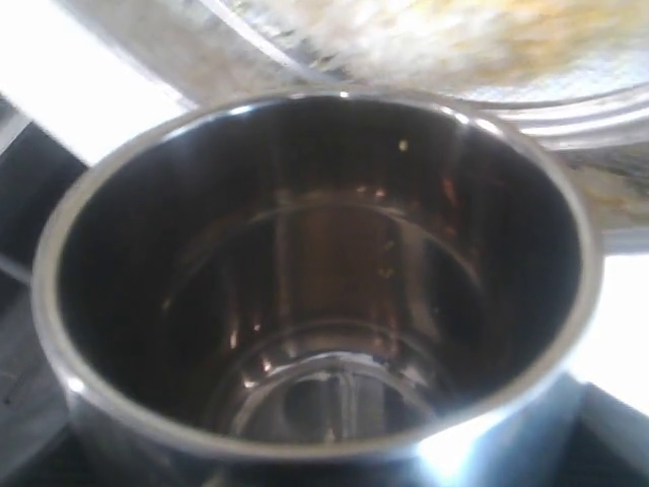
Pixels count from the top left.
Measured from the camera, the surface at (x=389, y=450) is 0.06 meters away.
The range from the camera to the surface at (x=212, y=466) is 0.06 meters.
The direct distance between the surface at (x=389, y=450) and the surface at (x=212, y=466) works out to 0.02 meters.
